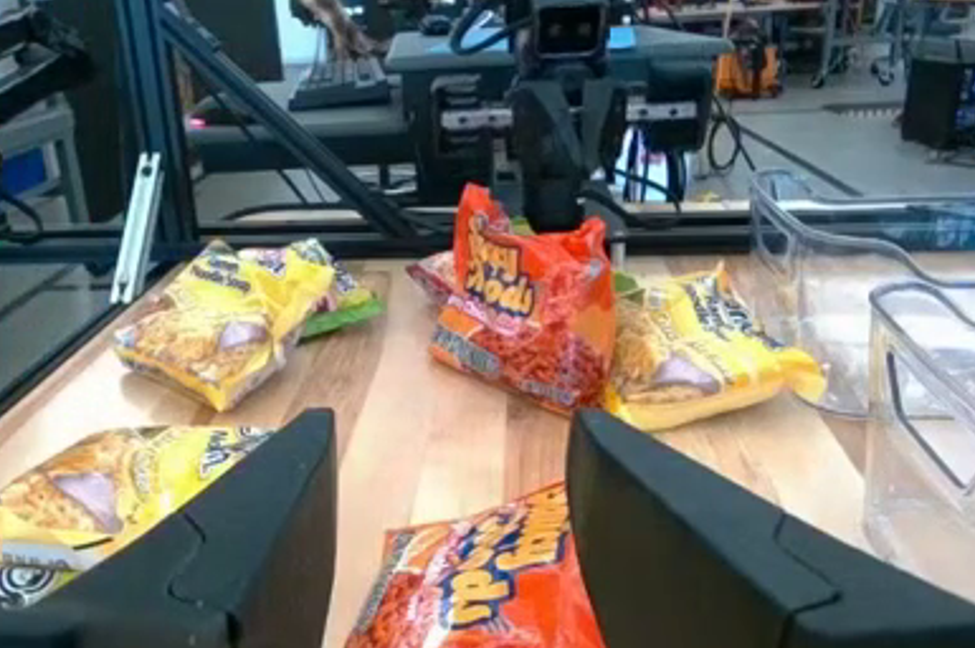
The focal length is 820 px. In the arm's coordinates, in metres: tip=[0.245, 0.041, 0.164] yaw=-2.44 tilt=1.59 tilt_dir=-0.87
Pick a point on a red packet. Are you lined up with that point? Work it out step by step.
Red packet: at (467, 621)
Where the gripper would land if it went straight down: below the picture
Gap right in the picture: about 0.008 m
Gap up in the picture: about 0.106 m
Picture right, in the arm's axes = (cos(yaw), sin(yaw)) = (cos(-2.44), sin(-2.44)) = (-0.764, -0.645)
Picture up, in the arm's axes = (-sin(yaw), cos(yaw)) = (0.645, -0.764)
Move = gap right * picture right + gap up * picture up = 0.008 * (-0.764, -0.645) + 0.106 * (0.645, -0.764) = (0.062, -0.086) m
Goal = tip + move = (0.245, 0.041) + (0.062, -0.086) = (0.307, -0.045) m
Length of the move = sqrt(0.062^2 + (-0.086)^2) = 0.106 m
Lined up (within 0.02 m)? 0.106 >= 0.02, so no
